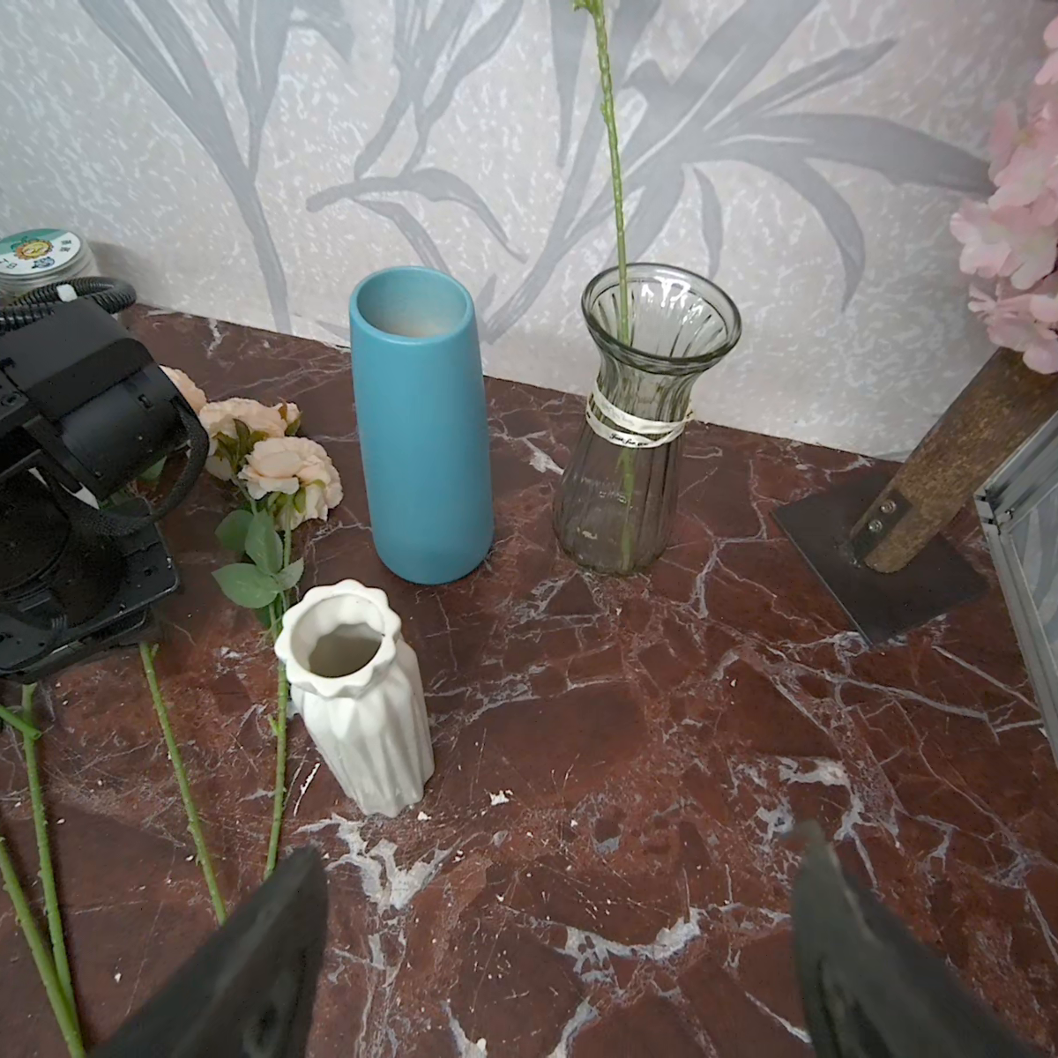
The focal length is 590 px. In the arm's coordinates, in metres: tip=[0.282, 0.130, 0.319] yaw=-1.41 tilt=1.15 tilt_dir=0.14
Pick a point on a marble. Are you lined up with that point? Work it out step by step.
Marble: at (673, 711)
Going straight down, the gripper lands at: (531, 1003)
Offset right in the picture ≈ 0.101 m
Offset up in the picture ≈ 0.167 m
Picture right, in the arm's axes = (cos(yaw), sin(yaw)) = (cos(-1.41), sin(-1.41)) = (0.160, -0.987)
Picture up, in the arm's axes = (-sin(yaw), cos(yaw)) = (0.987, 0.160)
Move = offset right × picture right + offset up × picture up = 0.101 × (0.160, -0.987) + 0.167 × (0.987, 0.160) = (0.181, -0.073) m
Target = tip + move = (0.282, 0.130) + (0.181, -0.073) = (0.463, 0.057) m
Distance to move = √(0.181² + (-0.073)²) = 0.195 m
Lined up (within 0.02 m)? 0.195 ≥ 0.02, so no
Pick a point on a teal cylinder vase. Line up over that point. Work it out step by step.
Teal cylinder vase: at (420, 394)
Going straight down, the gripper lands at: (531, 1003)
Offset right in the picture ≈ -0.077 m
Offset up in the picture ≈ 0.258 m
Picture right, in the arm's axes = (cos(yaw), sin(yaw)) = (cos(-1.41), sin(-1.41)) = (0.160, -0.987)
Picture up, in the arm's axes = (-sin(yaw), cos(yaw)) = (0.987, 0.160)
Move = offset right × picture right + offset up × picture up = -0.077 × (0.160, -0.987) + 0.258 × (0.987, 0.160) = (0.242, 0.117) m
Target = tip + move = (0.282, 0.130) + (0.242, 0.117) = (0.524, 0.247) m
Distance to move = √(0.242² + 0.117²) = 0.269 m
Lined up before moving (within 0.02 m)? 0.269 ≥ 0.02, so no
